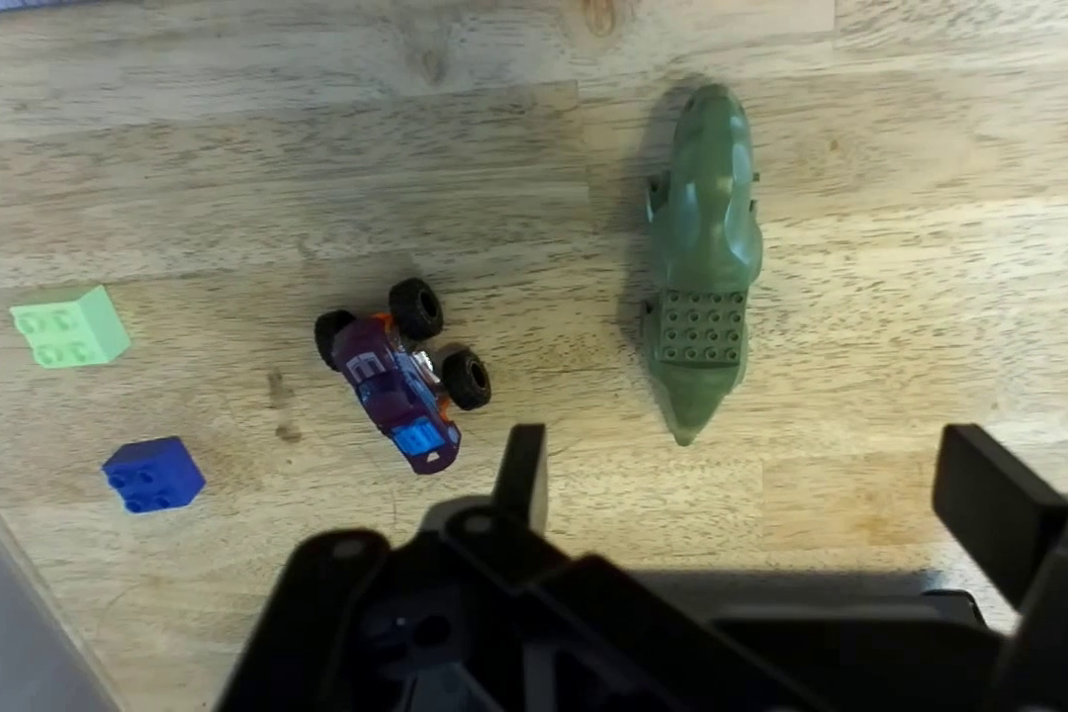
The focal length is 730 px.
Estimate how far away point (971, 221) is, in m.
0.305
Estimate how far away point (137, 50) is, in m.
0.284
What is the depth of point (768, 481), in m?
0.378
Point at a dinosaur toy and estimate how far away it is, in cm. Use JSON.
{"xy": [707, 227], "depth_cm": 25.4}
